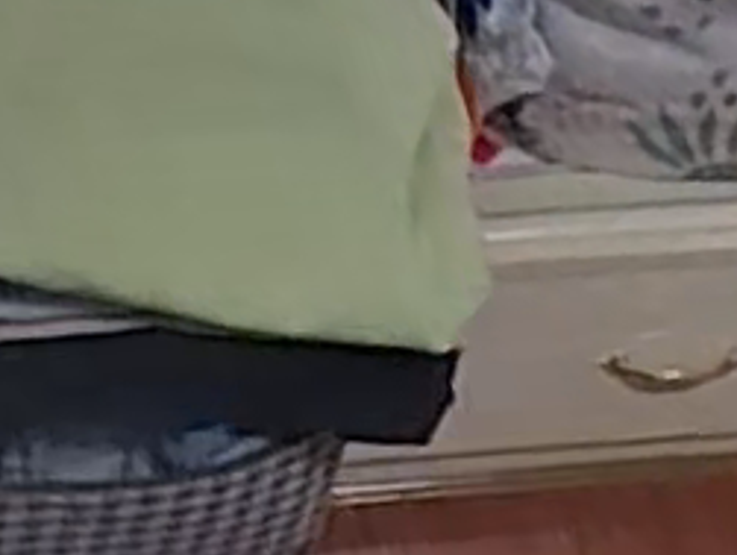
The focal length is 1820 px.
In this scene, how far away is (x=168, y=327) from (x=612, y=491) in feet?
2.525

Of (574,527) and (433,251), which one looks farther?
(574,527)

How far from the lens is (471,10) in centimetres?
124.4

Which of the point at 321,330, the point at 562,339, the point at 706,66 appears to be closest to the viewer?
the point at 321,330

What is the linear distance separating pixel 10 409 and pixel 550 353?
629mm

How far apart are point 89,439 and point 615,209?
566 millimetres

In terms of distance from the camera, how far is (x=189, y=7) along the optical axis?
0.948 meters

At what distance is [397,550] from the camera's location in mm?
1554

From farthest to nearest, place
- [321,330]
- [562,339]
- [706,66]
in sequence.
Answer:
[562,339], [706,66], [321,330]

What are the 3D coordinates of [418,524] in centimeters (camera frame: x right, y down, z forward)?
(4.2, 21.1, 157.5)

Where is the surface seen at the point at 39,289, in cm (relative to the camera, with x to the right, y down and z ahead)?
(-15.9, 0.6, 87.2)

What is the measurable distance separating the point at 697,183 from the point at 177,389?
59.7cm

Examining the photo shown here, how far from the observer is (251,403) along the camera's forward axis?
0.935 m

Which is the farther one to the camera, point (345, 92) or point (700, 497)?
point (700, 497)

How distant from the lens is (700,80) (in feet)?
4.315

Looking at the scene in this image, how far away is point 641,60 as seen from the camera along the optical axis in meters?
1.329

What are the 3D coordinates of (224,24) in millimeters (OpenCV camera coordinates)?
(-75, -132, 948)

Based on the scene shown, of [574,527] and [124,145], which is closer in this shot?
[124,145]

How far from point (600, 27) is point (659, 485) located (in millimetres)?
445

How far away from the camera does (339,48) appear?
0.963m

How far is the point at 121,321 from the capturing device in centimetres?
89.0

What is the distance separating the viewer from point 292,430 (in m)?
0.963

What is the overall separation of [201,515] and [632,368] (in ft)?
1.856
